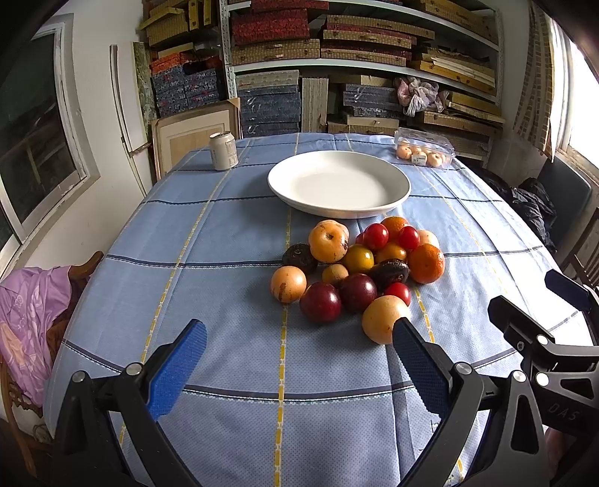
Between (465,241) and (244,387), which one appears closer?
(244,387)

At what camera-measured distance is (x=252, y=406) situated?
0.552 feet

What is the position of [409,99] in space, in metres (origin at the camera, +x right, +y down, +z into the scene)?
(0.663, -0.946, 1.057)

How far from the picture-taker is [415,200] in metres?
0.394

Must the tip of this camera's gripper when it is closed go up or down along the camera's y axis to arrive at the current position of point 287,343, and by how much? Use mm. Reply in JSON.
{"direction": "down", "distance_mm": 52}

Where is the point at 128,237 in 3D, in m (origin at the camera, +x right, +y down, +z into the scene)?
(-0.310, -0.032, 0.329)

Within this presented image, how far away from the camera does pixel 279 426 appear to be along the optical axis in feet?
0.510

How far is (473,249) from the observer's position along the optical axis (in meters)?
0.296

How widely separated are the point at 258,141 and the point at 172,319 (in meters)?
0.628

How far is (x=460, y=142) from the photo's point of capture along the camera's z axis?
116.8 centimetres

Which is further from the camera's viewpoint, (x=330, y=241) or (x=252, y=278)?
(x=252, y=278)

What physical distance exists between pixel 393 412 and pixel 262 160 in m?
0.569

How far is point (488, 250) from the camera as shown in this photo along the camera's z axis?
29.2cm

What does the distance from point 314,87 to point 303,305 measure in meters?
1.440

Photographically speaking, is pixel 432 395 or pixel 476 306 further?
pixel 476 306

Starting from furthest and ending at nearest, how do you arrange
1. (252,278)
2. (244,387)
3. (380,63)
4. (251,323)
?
(380,63)
(252,278)
(251,323)
(244,387)

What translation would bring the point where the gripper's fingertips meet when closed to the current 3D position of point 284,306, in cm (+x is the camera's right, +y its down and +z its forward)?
(-1.8, 2.2, 11.5)

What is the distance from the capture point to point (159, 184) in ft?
1.558

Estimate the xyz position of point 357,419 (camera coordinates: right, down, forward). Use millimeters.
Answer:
(48, 141, 156)

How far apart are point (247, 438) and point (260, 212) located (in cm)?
32.3

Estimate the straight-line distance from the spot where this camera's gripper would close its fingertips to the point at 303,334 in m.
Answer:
0.101

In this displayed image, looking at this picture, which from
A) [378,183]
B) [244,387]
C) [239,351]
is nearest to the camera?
[244,387]

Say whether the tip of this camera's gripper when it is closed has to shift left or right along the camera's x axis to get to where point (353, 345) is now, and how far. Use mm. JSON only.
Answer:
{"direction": "right", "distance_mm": 52}

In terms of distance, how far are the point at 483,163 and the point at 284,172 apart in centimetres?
175.2

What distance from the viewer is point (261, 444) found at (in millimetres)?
142

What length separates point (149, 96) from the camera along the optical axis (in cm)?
108.4

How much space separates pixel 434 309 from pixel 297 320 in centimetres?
15.9
